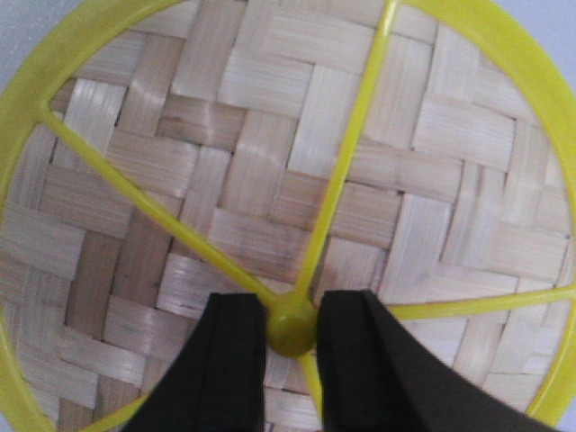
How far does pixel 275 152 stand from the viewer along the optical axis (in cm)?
12.7

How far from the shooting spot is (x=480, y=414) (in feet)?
0.216

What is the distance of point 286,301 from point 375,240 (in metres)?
0.031

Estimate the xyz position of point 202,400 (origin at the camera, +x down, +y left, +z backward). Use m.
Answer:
(0.033, 0.014, -0.075)

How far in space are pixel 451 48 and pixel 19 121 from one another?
0.132m

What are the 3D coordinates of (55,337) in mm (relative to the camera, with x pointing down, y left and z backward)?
(41, 72, -139)

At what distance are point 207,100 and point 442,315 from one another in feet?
0.310

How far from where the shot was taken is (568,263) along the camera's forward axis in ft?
0.477

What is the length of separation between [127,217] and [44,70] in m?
0.051

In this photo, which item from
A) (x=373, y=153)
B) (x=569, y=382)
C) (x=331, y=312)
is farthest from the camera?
(x=569, y=382)

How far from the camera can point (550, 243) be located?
142mm

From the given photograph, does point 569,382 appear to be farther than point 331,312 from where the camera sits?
Yes

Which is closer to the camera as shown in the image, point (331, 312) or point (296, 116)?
point (331, 312)

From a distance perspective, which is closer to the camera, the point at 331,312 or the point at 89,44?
the point at 331,312

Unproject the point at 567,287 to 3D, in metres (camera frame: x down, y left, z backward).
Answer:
(0.027, -0.092, -0.146)

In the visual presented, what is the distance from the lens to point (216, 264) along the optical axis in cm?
12.8

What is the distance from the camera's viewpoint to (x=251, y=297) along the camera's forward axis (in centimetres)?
10.6

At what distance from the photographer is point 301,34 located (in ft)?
0.425

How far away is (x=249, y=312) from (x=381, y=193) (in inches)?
2.07

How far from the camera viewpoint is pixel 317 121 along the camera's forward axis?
128 mm

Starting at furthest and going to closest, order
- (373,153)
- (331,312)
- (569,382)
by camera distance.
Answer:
(569,382), (373,153), (331,312)

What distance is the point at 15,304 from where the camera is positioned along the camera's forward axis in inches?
5.55

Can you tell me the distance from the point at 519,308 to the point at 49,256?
0.483ft
